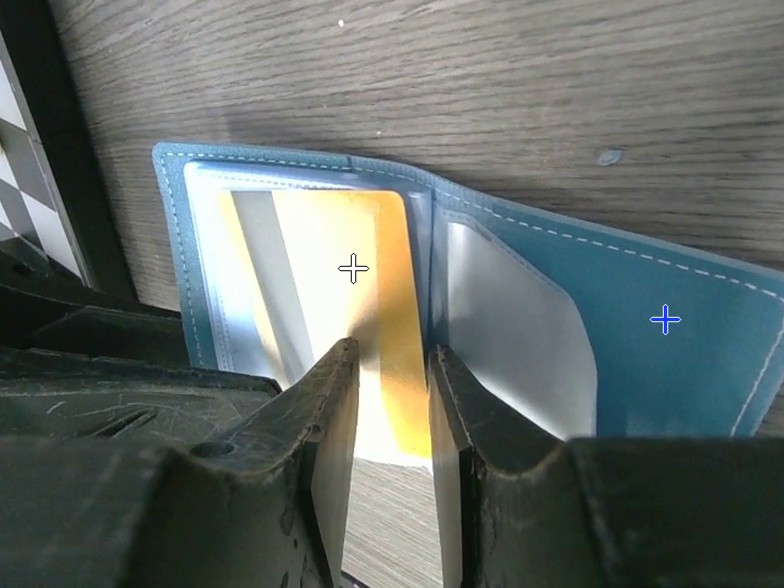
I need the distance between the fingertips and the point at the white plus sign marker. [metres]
0.028 m.
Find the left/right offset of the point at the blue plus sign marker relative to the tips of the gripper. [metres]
Right: 0.055 m.
